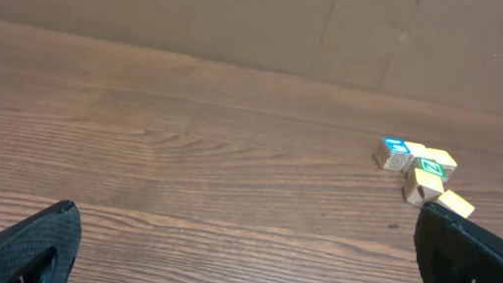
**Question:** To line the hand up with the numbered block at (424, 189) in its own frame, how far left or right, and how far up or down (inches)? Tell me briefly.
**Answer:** It's 8.1 in right and 6.8 in down.

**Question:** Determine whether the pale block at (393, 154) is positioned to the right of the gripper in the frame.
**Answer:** Yes

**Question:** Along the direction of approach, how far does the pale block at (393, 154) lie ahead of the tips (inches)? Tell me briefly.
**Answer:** That'd be 10.7 in.

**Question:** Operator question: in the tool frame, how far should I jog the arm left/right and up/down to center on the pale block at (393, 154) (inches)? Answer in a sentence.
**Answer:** It's 7.6 in right and 6.5 in down in the gripper's frame.

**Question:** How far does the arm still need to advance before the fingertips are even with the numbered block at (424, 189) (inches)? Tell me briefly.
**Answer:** Close to 8.4 in.

